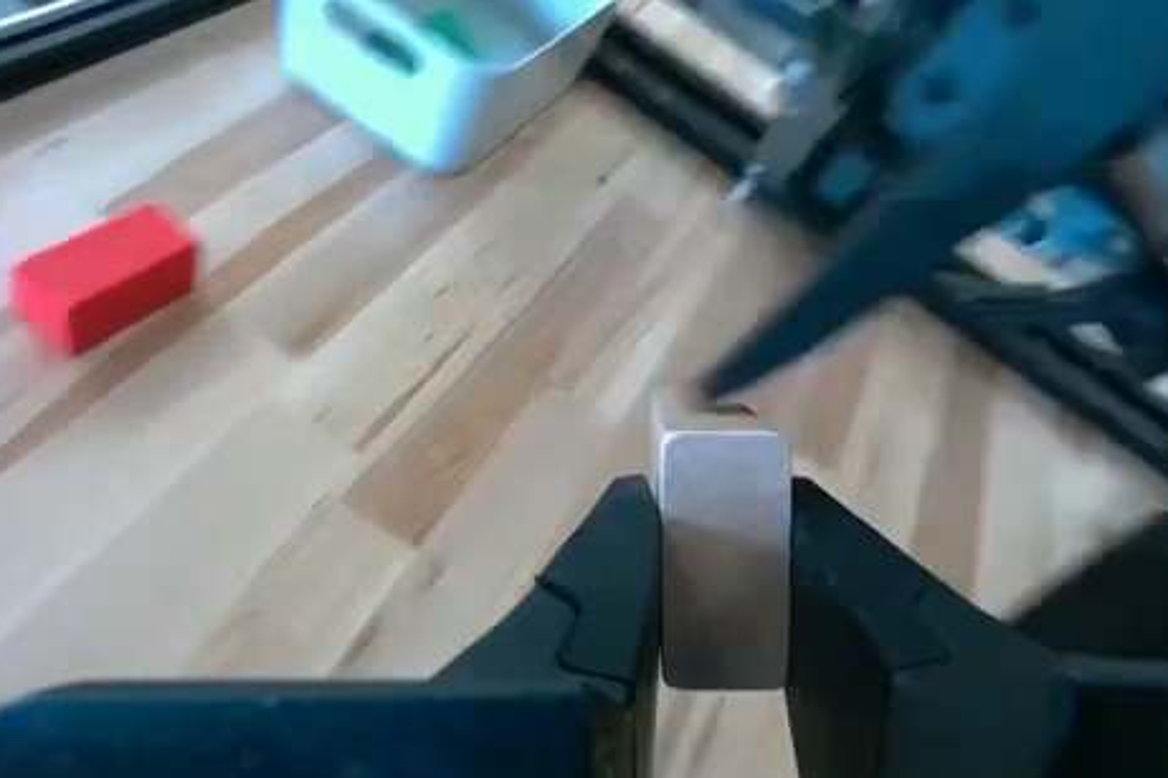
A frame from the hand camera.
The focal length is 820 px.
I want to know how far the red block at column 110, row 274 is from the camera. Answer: Maybe 31.7 centimetres.
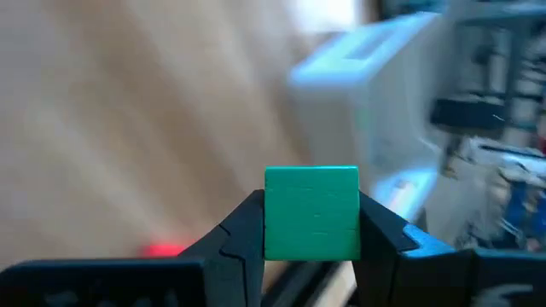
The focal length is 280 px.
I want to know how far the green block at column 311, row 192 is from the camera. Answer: Maybe 8.9 centimetres.
